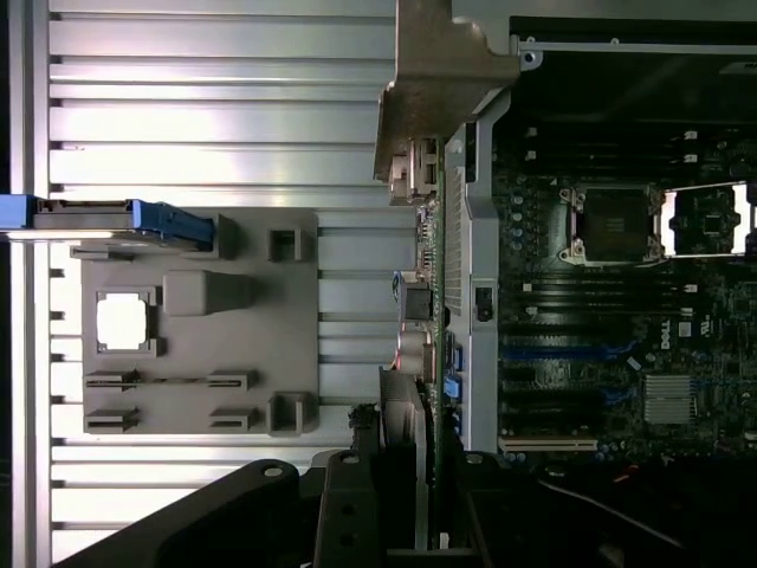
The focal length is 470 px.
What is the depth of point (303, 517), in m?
0.10
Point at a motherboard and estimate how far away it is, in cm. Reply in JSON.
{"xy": [629, 271], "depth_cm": 42.1}
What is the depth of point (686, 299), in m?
0.42
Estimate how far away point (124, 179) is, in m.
0.43
